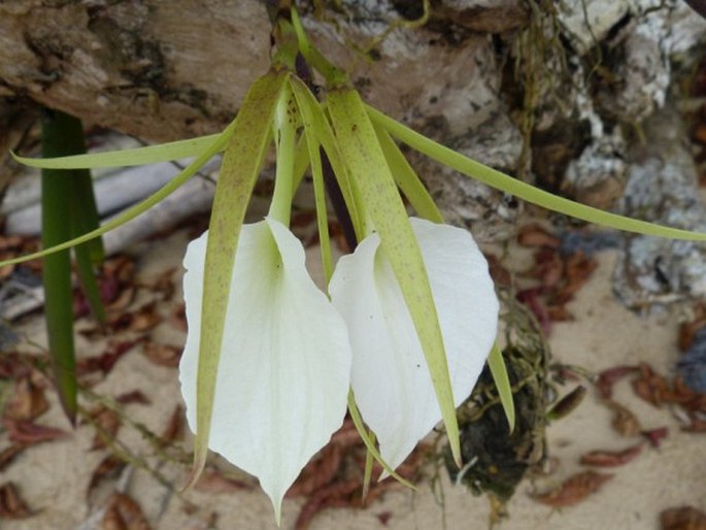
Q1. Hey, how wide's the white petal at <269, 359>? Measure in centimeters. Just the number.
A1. 3.3

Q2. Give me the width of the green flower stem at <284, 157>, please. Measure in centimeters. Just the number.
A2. 0.3

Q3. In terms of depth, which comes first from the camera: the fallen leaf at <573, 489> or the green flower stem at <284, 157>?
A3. green flower stem

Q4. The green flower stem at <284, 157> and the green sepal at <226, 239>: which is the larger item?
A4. green sepal

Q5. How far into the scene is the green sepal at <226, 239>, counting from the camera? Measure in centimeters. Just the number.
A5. 21.9

